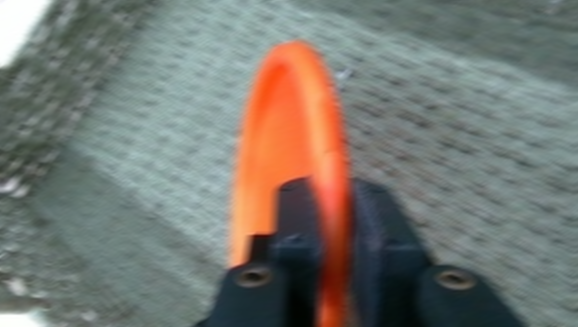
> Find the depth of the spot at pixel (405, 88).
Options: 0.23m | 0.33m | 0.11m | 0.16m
0.23m
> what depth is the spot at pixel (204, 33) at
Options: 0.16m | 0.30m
0.30m
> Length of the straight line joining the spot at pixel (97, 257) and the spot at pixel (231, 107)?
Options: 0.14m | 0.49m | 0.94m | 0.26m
0.14m
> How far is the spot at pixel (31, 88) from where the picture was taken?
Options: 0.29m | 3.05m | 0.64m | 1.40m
0.29m
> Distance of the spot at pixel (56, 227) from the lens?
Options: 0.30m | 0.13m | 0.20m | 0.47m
0.30m
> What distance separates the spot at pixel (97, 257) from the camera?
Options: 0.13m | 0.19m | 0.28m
0.28m
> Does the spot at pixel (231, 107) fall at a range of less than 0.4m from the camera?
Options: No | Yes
Yes
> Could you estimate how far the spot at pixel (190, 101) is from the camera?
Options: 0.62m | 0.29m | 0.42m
0.29m
